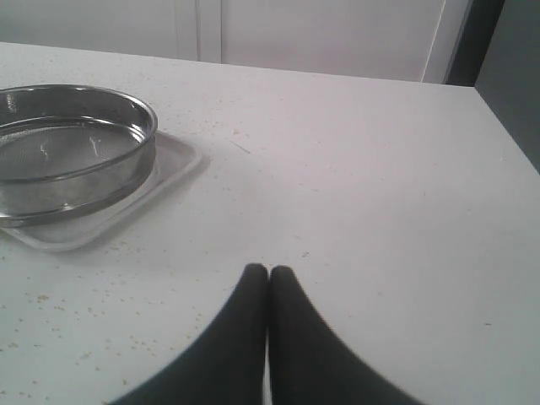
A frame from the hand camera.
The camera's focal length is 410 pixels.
* **lateral correction for the tray at (173, 164):** Left.
* **the sieve at (68, 143) lateral side vs the fingertips:** Left.
* **the tray at (173, 164) forward distance from tips along the gripper's axis:** 0.337 m.
